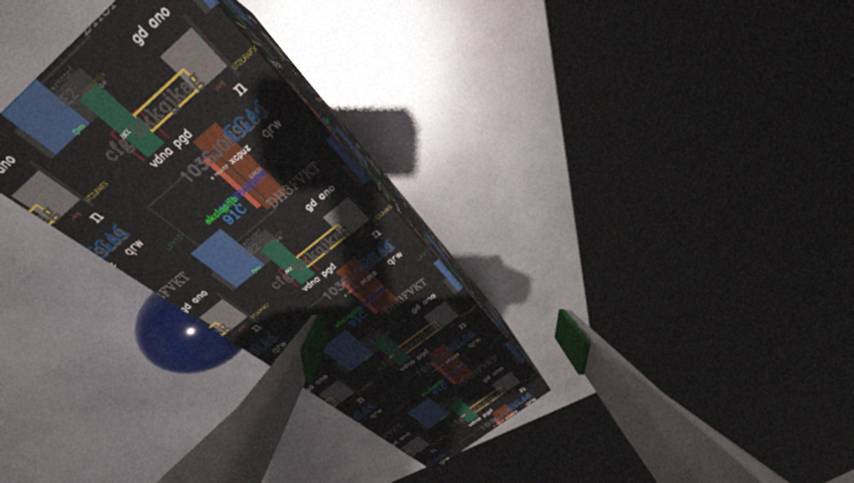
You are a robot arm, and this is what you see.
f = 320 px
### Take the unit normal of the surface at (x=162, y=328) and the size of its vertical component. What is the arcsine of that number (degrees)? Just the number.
56

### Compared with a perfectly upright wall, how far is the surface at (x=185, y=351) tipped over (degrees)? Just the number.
81

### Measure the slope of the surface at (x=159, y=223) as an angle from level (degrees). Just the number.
0

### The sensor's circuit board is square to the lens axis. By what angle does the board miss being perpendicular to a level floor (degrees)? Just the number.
63

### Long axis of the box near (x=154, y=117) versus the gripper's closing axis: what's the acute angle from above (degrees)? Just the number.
54

